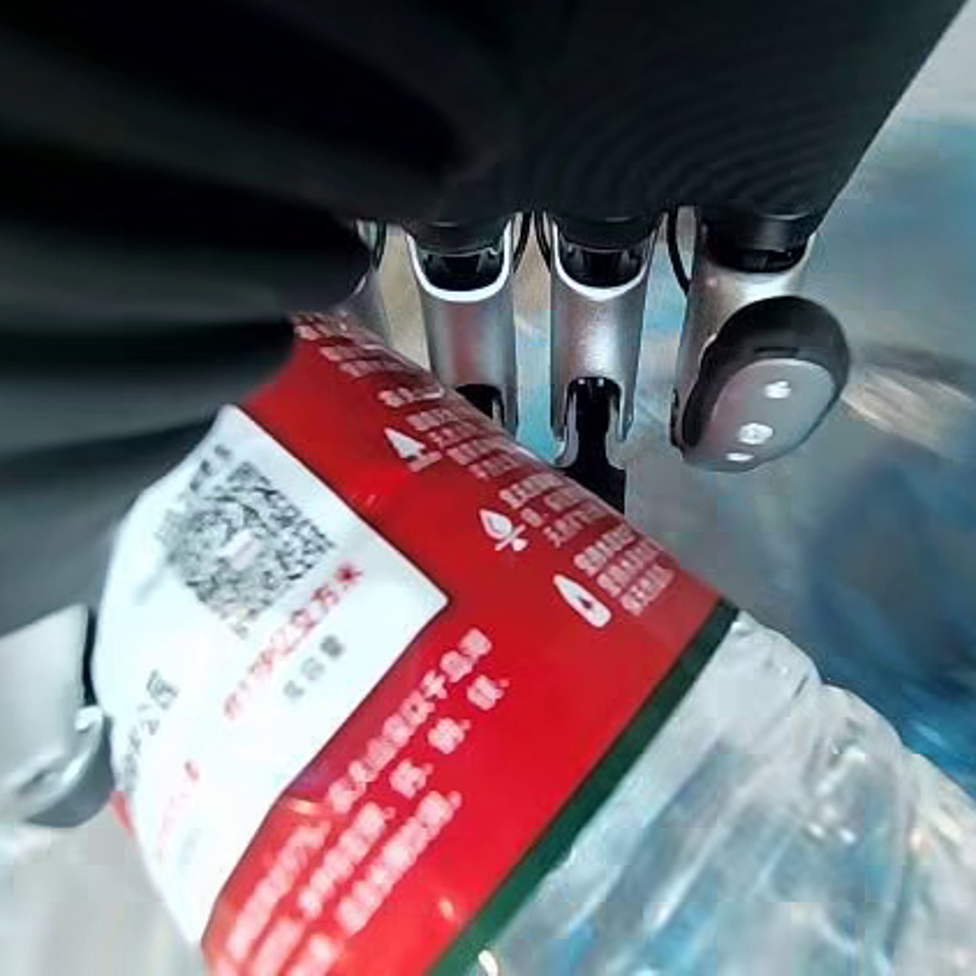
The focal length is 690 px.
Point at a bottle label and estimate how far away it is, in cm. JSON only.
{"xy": [392, 651], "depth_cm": 7.7}
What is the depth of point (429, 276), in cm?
12.2
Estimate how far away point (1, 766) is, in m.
0.08
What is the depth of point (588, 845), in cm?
7.0
